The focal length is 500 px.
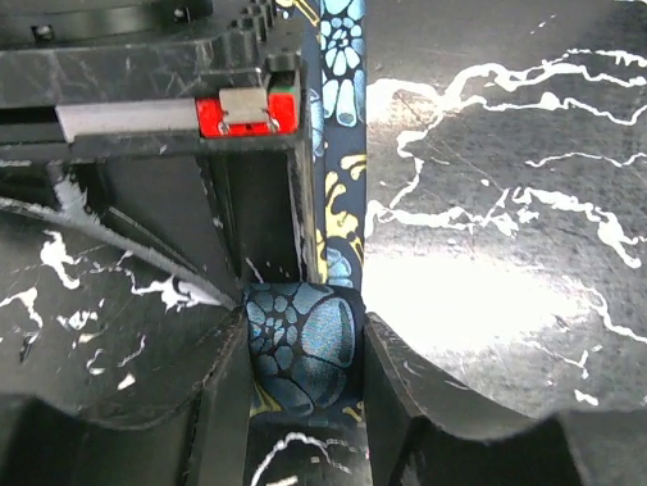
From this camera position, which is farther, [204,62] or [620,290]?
[620,290]

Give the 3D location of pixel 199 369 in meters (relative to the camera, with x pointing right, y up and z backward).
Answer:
(-0.024, -0.024, -0.095)

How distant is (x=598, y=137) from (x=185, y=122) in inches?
6.61

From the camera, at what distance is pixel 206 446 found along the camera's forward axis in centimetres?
7.8

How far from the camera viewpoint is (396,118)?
0.645ft

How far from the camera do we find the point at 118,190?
0.446ft

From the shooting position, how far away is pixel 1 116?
0.360 ft

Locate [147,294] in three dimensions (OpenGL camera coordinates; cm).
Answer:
(-6.4, -1.9, -18.1)

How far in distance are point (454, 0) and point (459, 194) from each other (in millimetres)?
81

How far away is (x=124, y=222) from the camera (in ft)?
0.462

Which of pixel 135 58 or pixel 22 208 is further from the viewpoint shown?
pixel 22 208

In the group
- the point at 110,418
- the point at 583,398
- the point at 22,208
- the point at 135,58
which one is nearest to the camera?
the point at 110,418

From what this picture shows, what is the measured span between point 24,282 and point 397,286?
13.8 cm

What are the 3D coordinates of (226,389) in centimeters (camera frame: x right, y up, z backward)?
(-1.9, -2.8, -9.4)

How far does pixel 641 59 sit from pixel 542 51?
0.041 metres

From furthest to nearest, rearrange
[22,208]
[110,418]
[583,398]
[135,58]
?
[583,398] → [22,208] → [135,58] → [110,418]

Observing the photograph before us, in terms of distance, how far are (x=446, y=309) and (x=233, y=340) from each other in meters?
0.097

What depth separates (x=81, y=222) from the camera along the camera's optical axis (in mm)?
131

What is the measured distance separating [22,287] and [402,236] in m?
0.142

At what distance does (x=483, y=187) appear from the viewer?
19.3cm

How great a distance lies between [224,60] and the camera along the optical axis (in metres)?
0.095

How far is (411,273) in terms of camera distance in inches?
7.34
